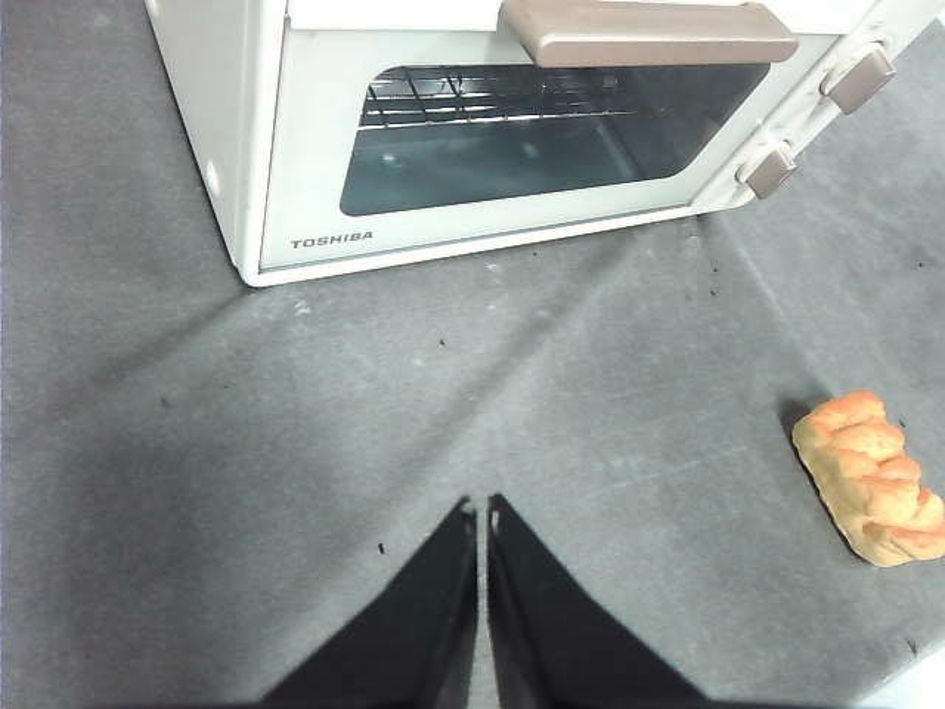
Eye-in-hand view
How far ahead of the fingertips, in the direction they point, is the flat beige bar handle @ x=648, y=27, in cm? Approximately 16.1 centimeters.
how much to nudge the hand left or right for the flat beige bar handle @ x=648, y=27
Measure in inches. 2.4 inches right, approximately.
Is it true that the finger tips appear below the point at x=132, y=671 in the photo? No.
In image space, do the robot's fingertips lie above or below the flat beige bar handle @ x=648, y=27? In the frame, the robot's fingertips are below the flat beige bar handle @ x=648, y=27.
